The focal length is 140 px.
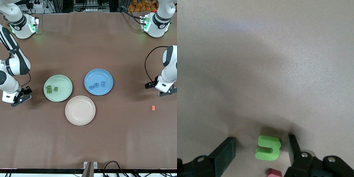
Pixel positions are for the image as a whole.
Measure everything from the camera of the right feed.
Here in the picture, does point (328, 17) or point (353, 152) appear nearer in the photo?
point (328, 17)

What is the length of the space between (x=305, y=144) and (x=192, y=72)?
0.448 ft

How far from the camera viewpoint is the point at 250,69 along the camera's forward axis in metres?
0.139

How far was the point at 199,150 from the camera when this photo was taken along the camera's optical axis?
0.500ft

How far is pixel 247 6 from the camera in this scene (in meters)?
0.130

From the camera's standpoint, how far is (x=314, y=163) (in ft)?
0.349

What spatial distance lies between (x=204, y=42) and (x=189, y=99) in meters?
0.058

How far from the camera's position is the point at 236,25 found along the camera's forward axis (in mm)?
133

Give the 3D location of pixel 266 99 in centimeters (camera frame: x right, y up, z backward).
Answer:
(0.1, -1.1, -14.4)

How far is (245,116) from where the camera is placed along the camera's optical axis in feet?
0.482

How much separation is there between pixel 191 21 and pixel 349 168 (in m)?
0.174

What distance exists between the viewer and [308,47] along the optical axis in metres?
0.136

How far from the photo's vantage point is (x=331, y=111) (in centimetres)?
14.6

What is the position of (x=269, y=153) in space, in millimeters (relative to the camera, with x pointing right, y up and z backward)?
(4, -67, -146)

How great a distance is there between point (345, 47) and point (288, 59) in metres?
0.058

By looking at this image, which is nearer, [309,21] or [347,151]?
[309,21]

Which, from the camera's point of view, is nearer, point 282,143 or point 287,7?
point 287,7
